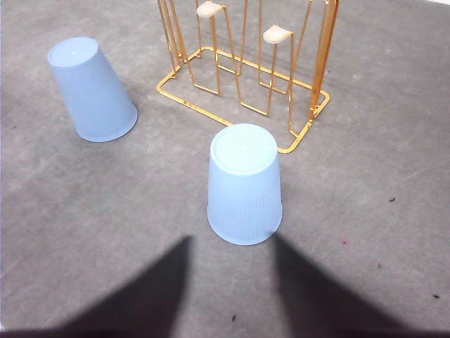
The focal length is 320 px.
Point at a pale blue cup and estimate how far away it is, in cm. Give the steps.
Location: (244, 213)
Edge pixels: (208, 184), (280, 184)
Size in pixels = 280 − 208 = 72 px
True size ≈ 6.5 cm
Distance = focal length × true size / size in pixels = 320 × 6.5 / 72 = 28.9 cm
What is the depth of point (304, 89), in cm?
46.0
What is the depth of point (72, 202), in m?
0.364
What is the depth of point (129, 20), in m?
0.587
